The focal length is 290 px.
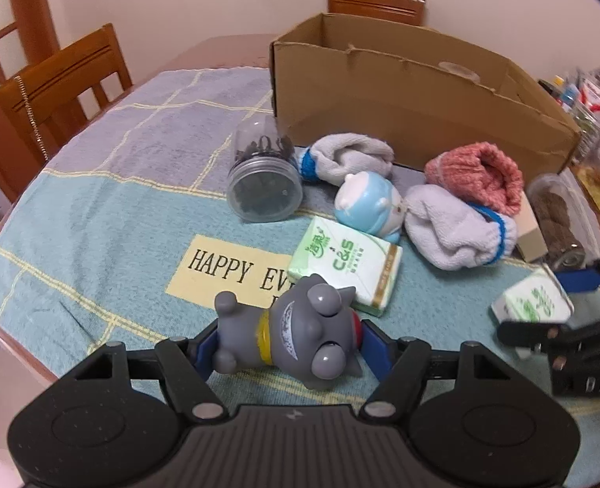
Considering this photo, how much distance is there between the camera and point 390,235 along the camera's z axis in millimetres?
194

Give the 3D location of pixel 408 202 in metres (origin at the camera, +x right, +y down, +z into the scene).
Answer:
(0.074, -0.029, 0.189)

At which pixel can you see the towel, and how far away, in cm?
(100, 226), 21.9 cm

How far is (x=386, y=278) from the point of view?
17.0 centimetres

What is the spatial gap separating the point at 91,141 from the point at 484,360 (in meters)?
0.454

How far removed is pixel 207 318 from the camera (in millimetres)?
175

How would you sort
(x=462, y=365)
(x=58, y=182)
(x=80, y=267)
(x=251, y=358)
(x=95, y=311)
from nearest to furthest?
1. (x=462, y=365)
2. (x=251, y=358)
3. (x=95, y=311)
4. (x=80, y=267)
5. (x=58, y=182)

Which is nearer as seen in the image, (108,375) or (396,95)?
(108,375)

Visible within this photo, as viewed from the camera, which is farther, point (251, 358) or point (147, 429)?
point (251, 358)

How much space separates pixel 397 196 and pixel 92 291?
0.233 m

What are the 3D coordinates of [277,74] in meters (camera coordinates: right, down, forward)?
(-0.018, -0.147, 0.223)

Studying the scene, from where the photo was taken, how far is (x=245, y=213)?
0.213 meters

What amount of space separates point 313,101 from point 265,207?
108mm

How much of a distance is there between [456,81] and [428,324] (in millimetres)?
181

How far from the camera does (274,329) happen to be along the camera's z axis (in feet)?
0.419

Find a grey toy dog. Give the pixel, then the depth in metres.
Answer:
[293,337], 0.123 metres

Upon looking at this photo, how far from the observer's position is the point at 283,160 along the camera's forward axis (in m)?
0.193

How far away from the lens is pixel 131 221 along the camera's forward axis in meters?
0.223

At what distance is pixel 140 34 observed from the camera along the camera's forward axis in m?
1.088
